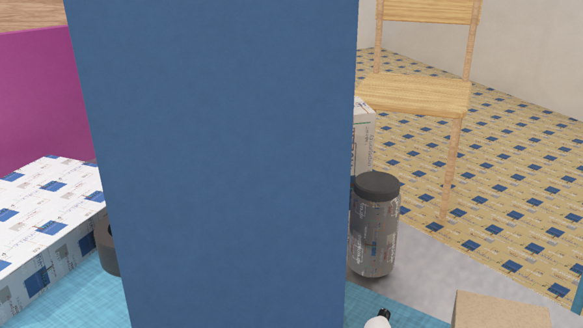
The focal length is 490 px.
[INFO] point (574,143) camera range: 257.9 centimeters.
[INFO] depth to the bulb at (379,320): 52.9 centimeters.
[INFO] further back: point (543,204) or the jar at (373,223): Point (543,204).
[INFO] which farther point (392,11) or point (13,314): Point (392,11).
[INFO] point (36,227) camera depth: 65.3 centimeters.
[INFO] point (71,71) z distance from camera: 89.5 centimeters.
